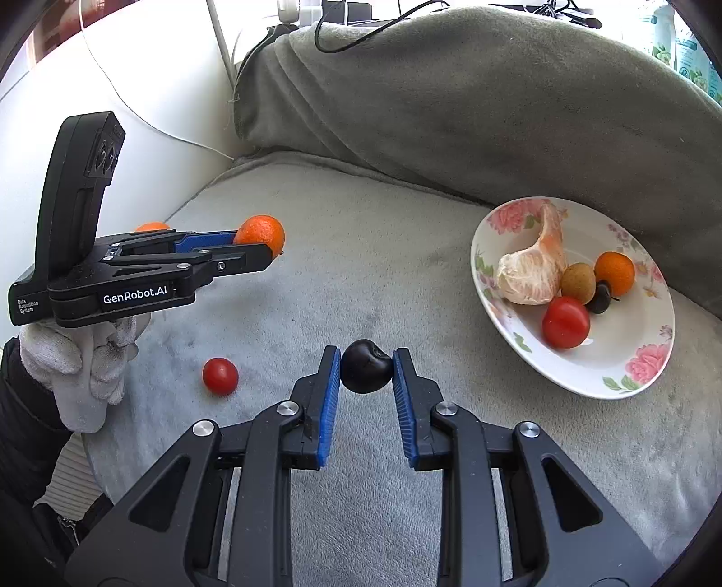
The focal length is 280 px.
From where the camera stands, is the spot at pixel 283,250 or the spot at pixel 162,416 closer? Answer in a sentence.
From the camera's viewpoint, the closer of the spot at pixel 283,250 and the spot at pixel 162,416 is the spot at pixel 162,416.
If you measured straight from the spot at pixel 275,186 to the spot at pixel 283,250 with a ruler, what would you get? Answer in a sentence.
A straight line from the spot at pixel 275,186 to the spot at pixel 283,250 would be 14.0 cm long.
The spot at pixel 341,507 or the spot at pixel 484,263, which one's closer? Answer in a sentence.
Of the two, the spot at pixel 484,263 and the spot at pixel 341,507, the one nearest the camera is the spot at pixel 341,507.
